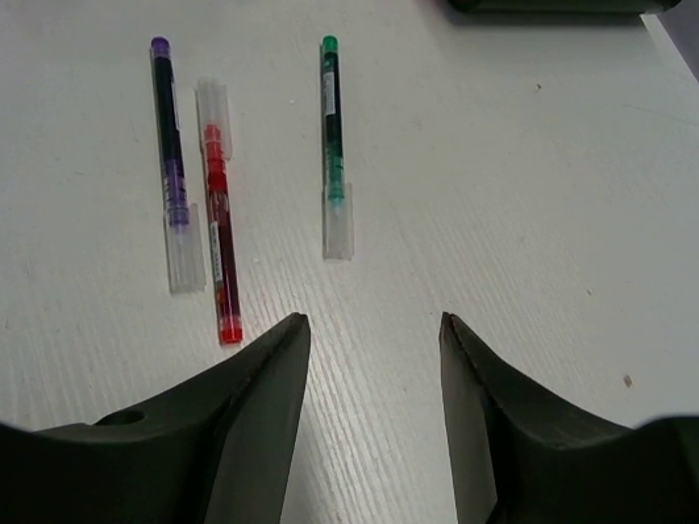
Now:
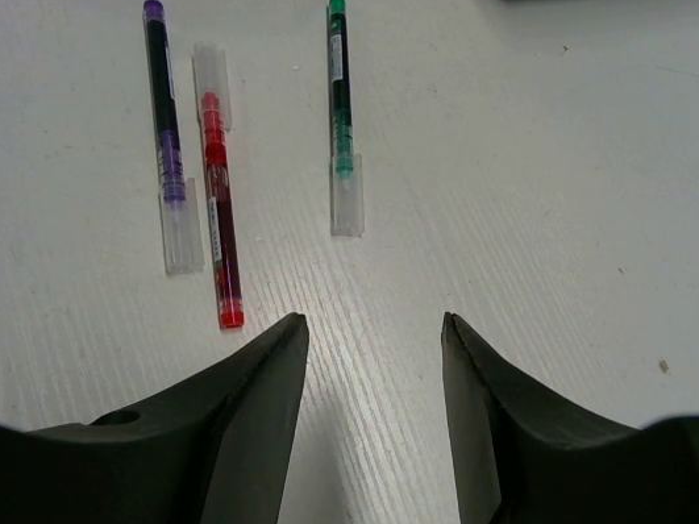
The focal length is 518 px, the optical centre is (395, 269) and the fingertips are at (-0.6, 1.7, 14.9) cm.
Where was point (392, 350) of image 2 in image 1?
[379, 365]
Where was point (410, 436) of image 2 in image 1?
[394, 445]
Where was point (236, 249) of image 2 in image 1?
[235, 270]
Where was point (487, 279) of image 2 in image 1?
[466, 300]
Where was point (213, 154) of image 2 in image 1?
[215, 182]
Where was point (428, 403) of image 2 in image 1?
[411, 414]
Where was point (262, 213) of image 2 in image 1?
[259, 237]
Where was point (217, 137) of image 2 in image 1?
[219, 166]
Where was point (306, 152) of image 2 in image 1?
[300, 181]
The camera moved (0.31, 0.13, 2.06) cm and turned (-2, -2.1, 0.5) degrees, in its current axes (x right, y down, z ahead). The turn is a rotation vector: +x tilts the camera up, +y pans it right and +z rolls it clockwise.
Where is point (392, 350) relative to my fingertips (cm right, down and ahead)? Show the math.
In image 1: (379, 365)
Lens distortion: small
With the camera's turn undone = (379, 365) rotated by (2, 2.1, -0.5) degrees = (399, 346)
Disparity in x = 399 − 392 = 7 px, too small to triangulate
Estimated depth ≈ 23.5 cm
Right of the camera = (x − centre x) × depth / focal length = (392 − 395) × 23.5 / 518 = -0.1 cm
Down from the camera = (y − centre y) × depth / focal length = (350 − 269) × 23.5 / 518 = 3.7 cm
Offset = (right, down, depth) − fingertips = (-0.1, 3.7, 23.5) − (-0.6, 1.7, 14.9) = (0.5, 2.0, 8.6) cm
Between the fingers? no
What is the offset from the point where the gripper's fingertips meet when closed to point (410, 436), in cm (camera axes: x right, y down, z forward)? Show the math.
In image 1: (394, 445)
Lens distortion: small
With the camera's turn undone = (394, 445) rotated by (2, 2.1, -0.5) degrees = (414, 425)
Disparity in y = 425 − 436 = -11 px
Pixels from centre = 425 − 269 = 156 px
Depth = (focal length × move down − pixels from centre × move ahead) / disparity = (518 × 0.13 − 156 × 2.06) / (-11) = (67.34 − 321.36) / (-11) = -254.02 / (-11) = 23.1 cm
Right of the camera = (x − centre x) × depth / focal length = (410 − 395) × 23.1 / 518 = 0.7 cm
Down from the camera = (y − centre y) × depth / focal length = (436 − 269) × 23.1 / 518 = 7.4 cm
Offset = (right, down, depth) − fingertips = (0.7, 7.4, 23.1) − (-0.6, 1.7, 14.9) = (1.3, 5.7, 8.2) cm
Between the fingers? no
